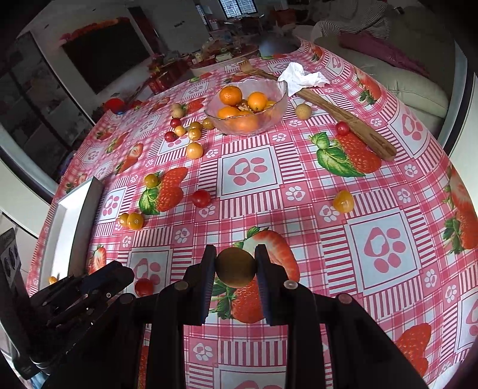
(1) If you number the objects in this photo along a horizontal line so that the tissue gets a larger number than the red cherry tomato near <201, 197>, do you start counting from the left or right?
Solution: Left.
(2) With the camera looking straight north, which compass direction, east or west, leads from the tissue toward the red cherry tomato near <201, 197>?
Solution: West.
